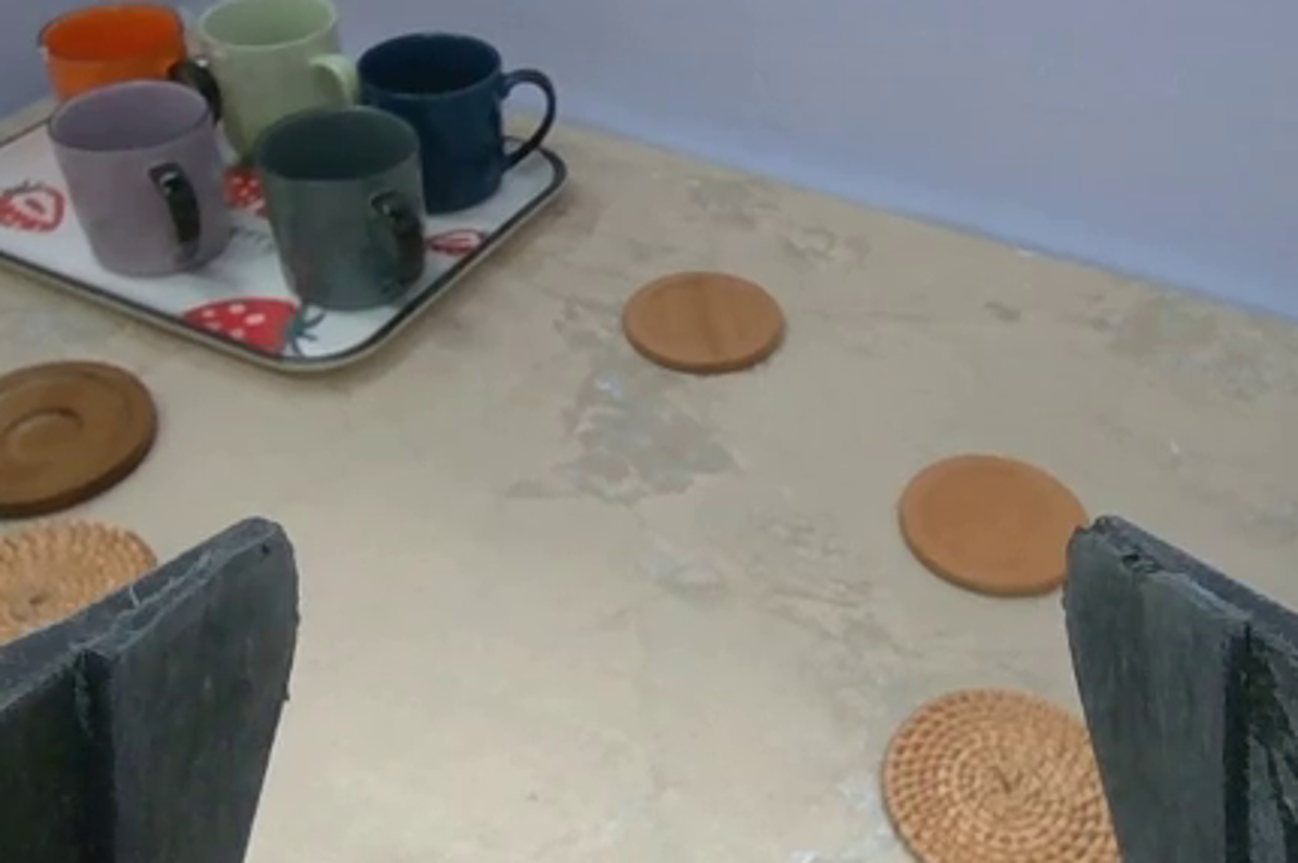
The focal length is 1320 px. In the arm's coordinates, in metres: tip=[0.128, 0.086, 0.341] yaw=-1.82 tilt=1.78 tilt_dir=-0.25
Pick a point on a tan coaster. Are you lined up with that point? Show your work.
Tan coaster: pixel (994, 795)
Where the gripper would land if lowered vertically: below the picture
Offset right in the picture ≈ 0.118 m
Offset up in the picture ≈ 0.195 m
Picture right, in the arm's axes = (cos(yaw), sin(yaw)) = (cos(-1.82), sin(-1.82)) = (-0.247, -0.969)
Picture up, in the arm's axes = (-sin(yaw), cos(yaw)) = (0.969, -0.247)
Move = offset right × picture right + offset up × picture up = 0.118 × (-0.247, -0.969) + 0.195 × (0.969, -0.247) = (0.160, -0.163) m
Goal = tip + move = (0.128, 0.086) + (0.160, -0.163) = (0.288, -0.077) m
Length of the move = √(0.160² + (-0.163)²) = 0.228 m
Lined up (within 0.02 m)? 0.228 ≥ 0.02, so no
